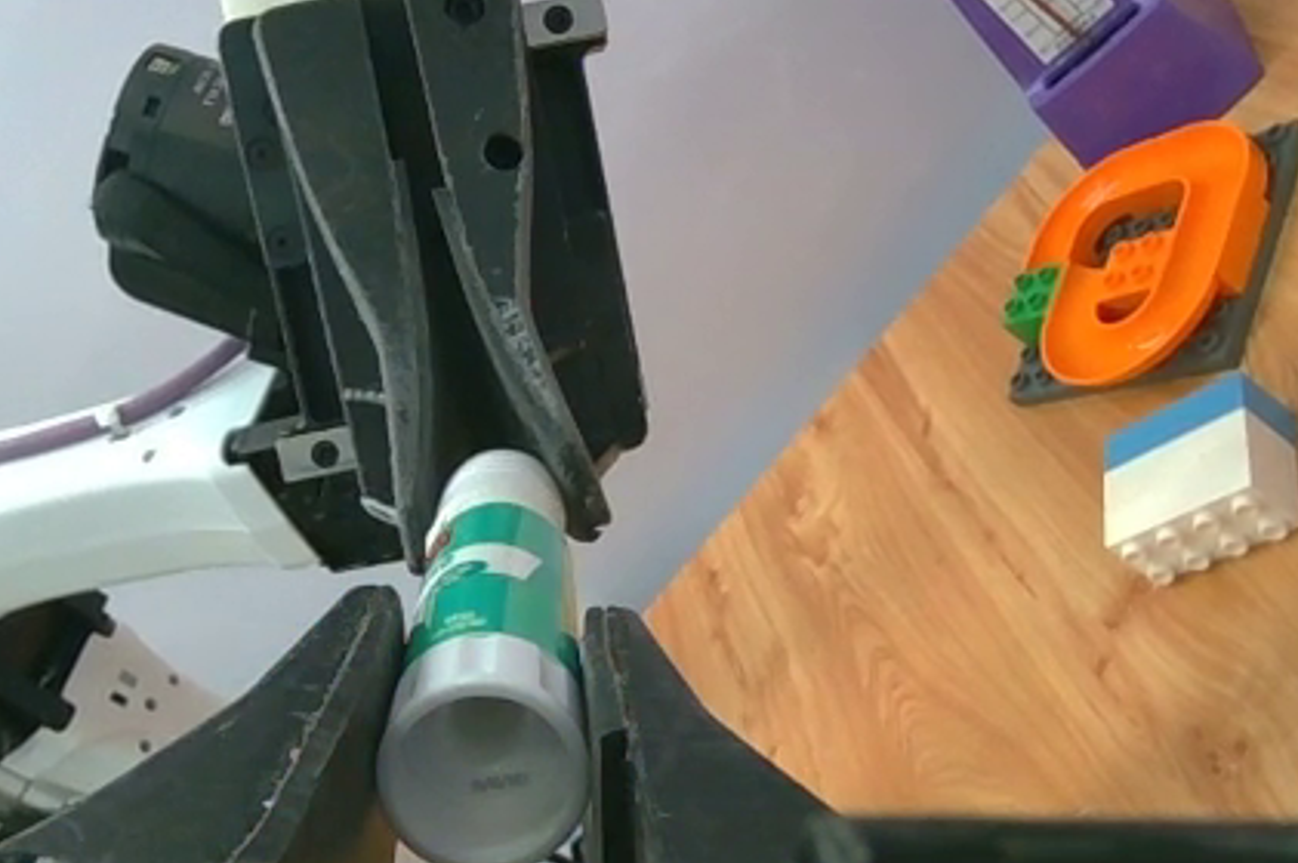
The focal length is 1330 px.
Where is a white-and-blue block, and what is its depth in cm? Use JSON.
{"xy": [1200, 457], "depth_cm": 50.5}
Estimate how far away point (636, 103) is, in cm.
79.4
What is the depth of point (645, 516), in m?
0.924
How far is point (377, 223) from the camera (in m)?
0.236
